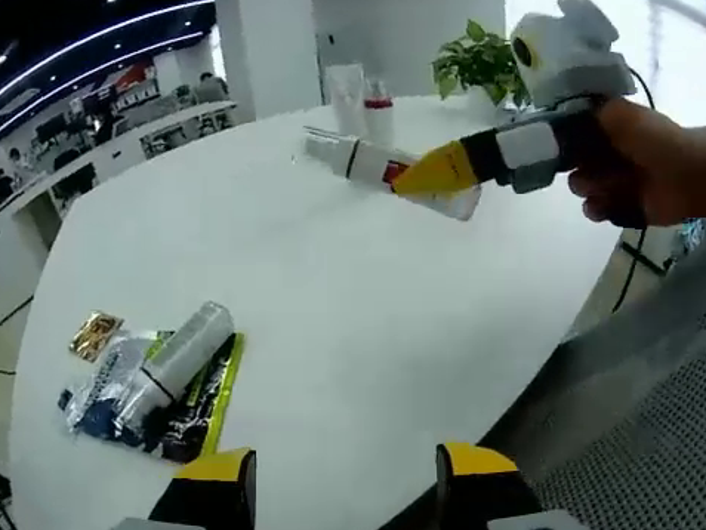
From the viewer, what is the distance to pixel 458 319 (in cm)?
24.8

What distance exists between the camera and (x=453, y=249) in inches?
12.85

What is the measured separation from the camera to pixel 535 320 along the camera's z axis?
24.2cm

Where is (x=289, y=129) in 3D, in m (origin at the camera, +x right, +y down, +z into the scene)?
(-0.179, -0.400, 0.842)

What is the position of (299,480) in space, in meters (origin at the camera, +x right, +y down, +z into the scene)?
(-0.031, 0.125, 0.150)

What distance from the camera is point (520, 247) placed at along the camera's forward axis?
1.078ft

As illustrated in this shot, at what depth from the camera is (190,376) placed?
19.9 centimetres

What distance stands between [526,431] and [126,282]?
1.438ft

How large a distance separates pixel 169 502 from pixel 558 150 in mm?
212

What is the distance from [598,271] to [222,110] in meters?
2.73

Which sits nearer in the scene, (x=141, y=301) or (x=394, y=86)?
(x=141, y=301)

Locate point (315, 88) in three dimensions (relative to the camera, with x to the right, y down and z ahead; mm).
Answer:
(-340, -1752, 2715)

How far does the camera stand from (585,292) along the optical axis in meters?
0.27

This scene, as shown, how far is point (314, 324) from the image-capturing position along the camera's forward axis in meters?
0.25

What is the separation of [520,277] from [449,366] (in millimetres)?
140

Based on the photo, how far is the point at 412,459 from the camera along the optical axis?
159 mm

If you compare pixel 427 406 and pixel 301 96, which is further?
pixel 301 96

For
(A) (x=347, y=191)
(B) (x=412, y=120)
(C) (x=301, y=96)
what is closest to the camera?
(A) (x=347, y=191)

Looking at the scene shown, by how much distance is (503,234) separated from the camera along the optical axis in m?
0.35

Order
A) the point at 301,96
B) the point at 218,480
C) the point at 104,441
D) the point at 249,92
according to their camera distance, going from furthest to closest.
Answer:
the point at 301,96 → the point at 249,92 → the point at 104,441 → the point at 218,480

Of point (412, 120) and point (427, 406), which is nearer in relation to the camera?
point (427, 406)

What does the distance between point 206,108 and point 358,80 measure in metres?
2.62

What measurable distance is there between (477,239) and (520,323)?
12.9 cm
